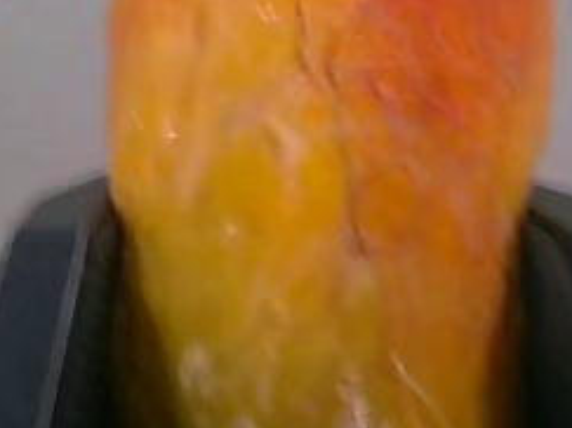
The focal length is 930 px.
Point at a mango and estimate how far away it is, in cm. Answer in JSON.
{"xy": [326, 172], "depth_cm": 6.7}
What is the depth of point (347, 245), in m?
0.065
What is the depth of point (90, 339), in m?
0.068
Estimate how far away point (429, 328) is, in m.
0.064
